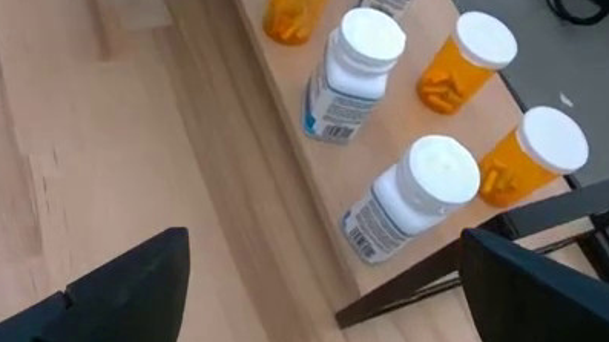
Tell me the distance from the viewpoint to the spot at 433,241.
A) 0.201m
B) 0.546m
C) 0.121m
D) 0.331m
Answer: D
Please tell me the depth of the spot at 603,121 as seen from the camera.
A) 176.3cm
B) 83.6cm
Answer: A
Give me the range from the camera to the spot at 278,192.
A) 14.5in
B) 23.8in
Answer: A
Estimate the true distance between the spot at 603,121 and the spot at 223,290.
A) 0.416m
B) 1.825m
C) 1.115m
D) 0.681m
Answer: B
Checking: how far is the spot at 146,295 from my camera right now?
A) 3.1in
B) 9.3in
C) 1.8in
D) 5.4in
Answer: A
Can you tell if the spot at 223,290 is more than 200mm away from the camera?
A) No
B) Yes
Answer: B
